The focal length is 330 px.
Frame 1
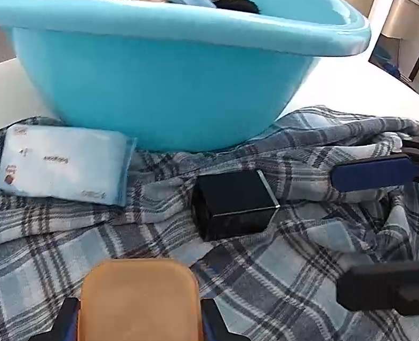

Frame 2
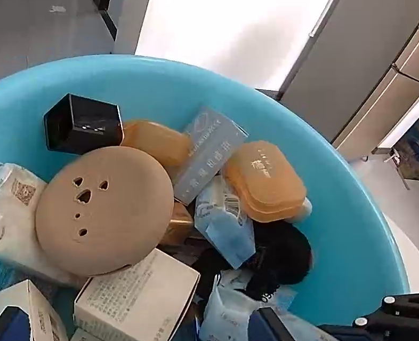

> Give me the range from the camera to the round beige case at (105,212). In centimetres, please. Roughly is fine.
17
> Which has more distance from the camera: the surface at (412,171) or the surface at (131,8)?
surface at (412,171)
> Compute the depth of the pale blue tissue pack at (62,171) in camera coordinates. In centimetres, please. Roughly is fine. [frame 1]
17
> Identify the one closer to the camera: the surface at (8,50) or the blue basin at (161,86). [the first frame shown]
blue basin at (161,86)
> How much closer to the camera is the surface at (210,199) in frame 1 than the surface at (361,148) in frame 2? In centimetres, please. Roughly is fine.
171
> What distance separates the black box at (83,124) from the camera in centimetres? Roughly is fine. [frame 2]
18
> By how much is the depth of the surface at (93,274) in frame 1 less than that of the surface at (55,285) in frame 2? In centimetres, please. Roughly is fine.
8
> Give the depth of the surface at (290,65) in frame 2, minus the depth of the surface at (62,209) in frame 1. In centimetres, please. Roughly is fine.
168
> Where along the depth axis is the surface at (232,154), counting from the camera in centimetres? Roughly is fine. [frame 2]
22
